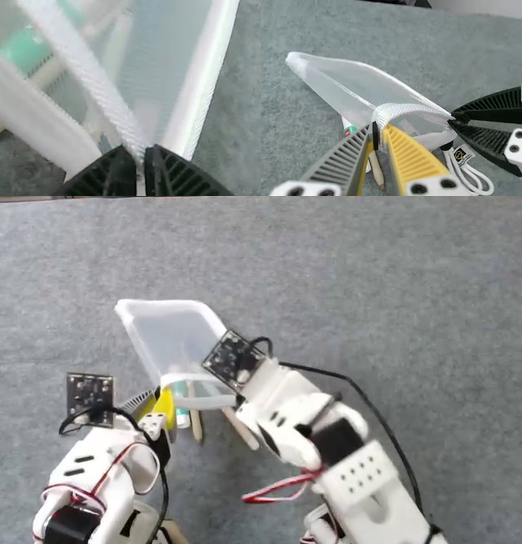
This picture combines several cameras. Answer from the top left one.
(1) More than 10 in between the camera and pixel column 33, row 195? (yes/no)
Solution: no
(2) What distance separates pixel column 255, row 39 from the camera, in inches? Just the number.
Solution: 10.5
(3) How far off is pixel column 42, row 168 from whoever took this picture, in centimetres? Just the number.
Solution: 22.0
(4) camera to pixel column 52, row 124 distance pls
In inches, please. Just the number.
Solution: 5.2
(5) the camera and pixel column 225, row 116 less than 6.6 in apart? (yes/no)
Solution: no
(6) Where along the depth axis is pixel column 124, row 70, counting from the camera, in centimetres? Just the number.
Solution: 23.8
